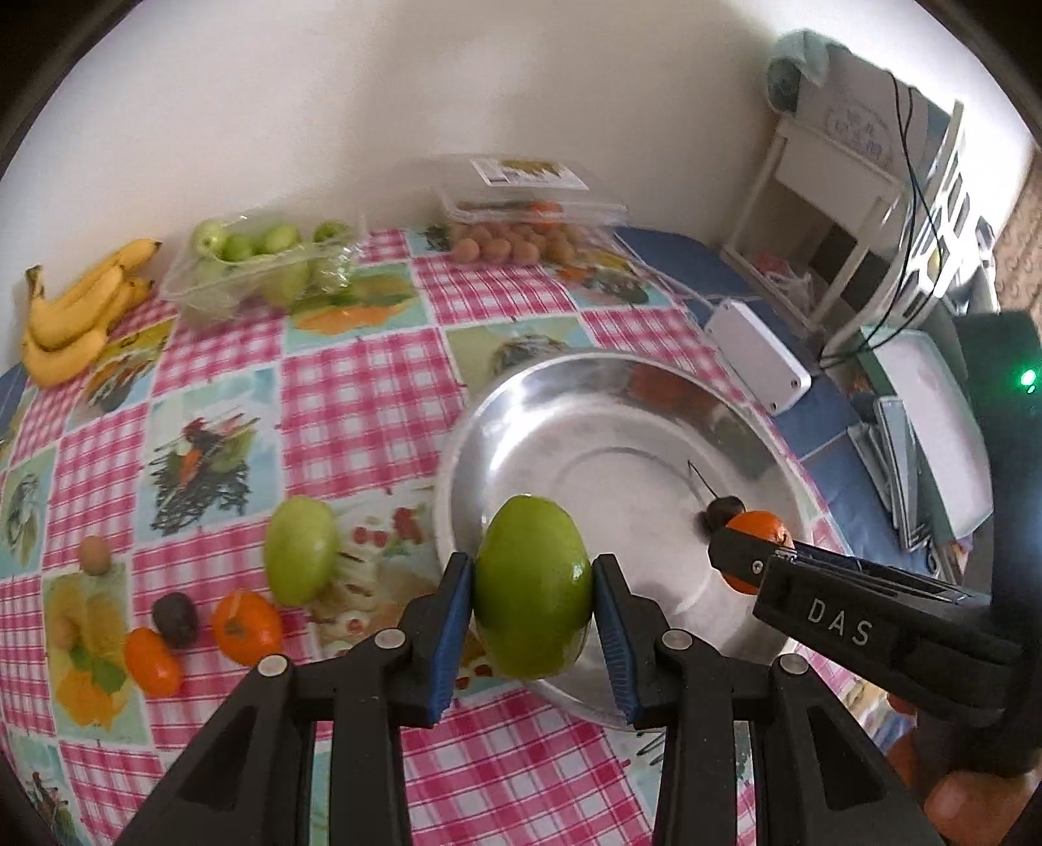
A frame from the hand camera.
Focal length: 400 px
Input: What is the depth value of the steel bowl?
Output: Roughly 26.8cm.
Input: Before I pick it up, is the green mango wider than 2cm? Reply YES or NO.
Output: YES
